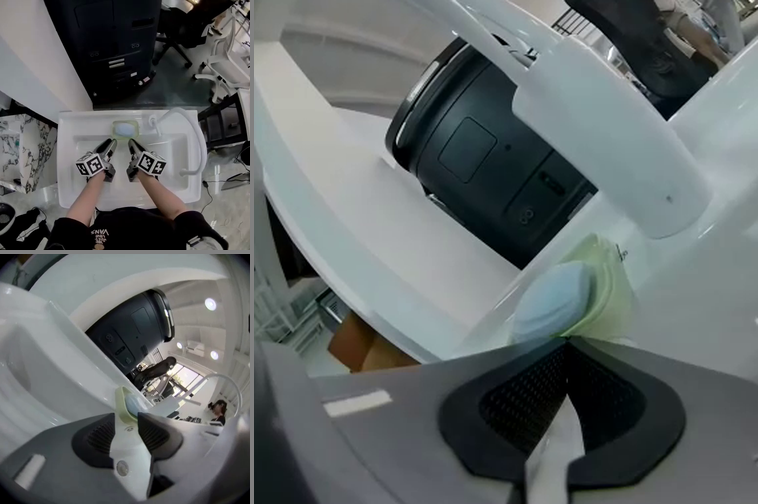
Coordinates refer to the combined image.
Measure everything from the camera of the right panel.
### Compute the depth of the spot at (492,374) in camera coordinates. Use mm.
73 mm.

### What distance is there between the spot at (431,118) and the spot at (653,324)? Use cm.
69.1 cm.

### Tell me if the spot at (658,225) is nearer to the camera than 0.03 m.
No.

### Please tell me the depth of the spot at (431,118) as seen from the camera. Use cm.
53.9 cm.

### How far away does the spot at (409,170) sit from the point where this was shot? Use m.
0.639 m.

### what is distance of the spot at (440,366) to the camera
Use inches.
3.1 in.

